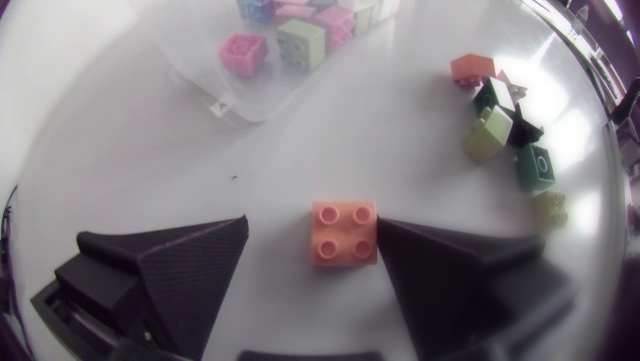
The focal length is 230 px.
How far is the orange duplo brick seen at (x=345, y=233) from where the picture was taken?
About 10.1cm.
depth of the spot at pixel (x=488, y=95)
About 13.2cm.
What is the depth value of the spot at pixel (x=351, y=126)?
About 14.9cm.
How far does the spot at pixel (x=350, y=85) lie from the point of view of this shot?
About 16.5cm.
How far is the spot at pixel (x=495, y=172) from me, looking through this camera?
About 12.9cm.
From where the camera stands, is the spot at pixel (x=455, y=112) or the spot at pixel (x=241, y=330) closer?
The spot at pixel (x=241, y=330).
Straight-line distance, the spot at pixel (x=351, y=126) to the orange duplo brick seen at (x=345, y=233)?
About 7.5cm.
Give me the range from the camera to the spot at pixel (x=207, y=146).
About 14.8cm.
